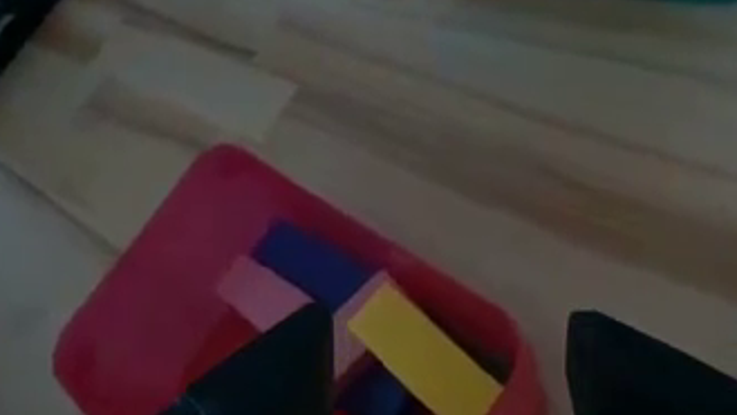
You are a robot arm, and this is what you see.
Relative to the camera, the surface at (272, 382) sits at a depth of 8 cm.
From the viewpoint, the surface at (417, 52) is farther than the surface at (729, 404) by approximately 33 cm.
The surface at (417, 52) lies at a distance from the surface at (36, 342) of about 28 cm.
Checking the surface at (36, 342) against the surface at (84, 321), the farther from the camera turns out to be the surface at (36, 342).
Looking at the surface at (623, 180) and the surface at (417, 21), the one further back is the surface at (417, 21).
The segment joining the surface at (84, 321) and the surface at (272, 382) has a length of 27 cm.
